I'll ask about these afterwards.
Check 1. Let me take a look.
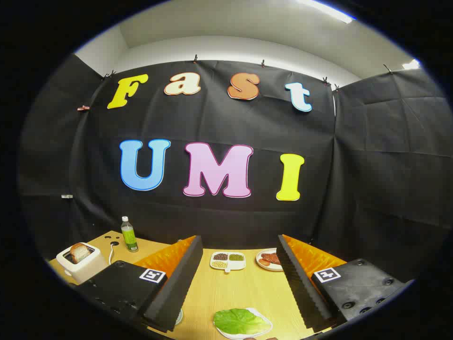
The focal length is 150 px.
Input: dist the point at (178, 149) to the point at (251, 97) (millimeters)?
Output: 549
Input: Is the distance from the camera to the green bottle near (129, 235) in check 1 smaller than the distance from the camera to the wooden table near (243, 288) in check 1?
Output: no
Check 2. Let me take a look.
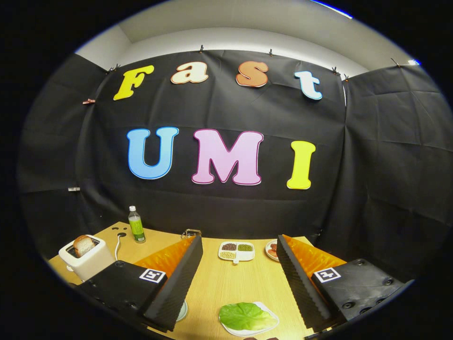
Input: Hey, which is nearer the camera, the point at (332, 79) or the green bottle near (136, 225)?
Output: green bottle near (136, 225)
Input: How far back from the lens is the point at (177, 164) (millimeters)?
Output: 792
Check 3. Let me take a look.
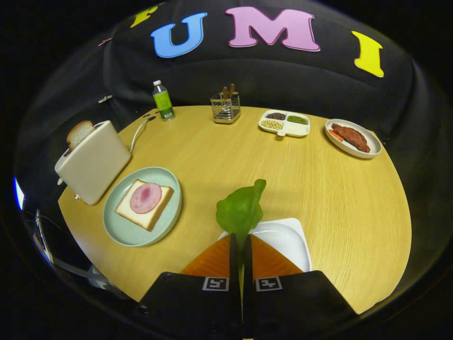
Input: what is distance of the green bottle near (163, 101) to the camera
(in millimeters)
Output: 546
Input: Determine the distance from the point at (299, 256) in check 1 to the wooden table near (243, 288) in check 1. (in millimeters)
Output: 506
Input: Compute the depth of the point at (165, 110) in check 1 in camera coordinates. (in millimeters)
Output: 802
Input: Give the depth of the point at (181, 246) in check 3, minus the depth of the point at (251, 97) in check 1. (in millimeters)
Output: -598
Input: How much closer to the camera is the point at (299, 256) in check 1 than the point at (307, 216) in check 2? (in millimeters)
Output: 730
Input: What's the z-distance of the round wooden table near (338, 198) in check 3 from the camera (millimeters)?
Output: 243
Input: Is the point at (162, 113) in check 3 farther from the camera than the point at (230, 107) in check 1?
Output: no
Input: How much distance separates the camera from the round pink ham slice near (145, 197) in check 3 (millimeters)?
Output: 273
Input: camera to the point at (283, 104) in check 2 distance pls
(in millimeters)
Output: 775
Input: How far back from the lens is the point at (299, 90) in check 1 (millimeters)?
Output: 855
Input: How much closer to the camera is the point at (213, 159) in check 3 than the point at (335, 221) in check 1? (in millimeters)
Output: 367
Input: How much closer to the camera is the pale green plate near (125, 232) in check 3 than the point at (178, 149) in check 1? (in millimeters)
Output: 559
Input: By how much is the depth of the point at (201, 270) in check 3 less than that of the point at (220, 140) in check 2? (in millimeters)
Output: 699
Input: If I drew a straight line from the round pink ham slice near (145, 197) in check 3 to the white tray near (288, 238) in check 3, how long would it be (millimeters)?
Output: 272
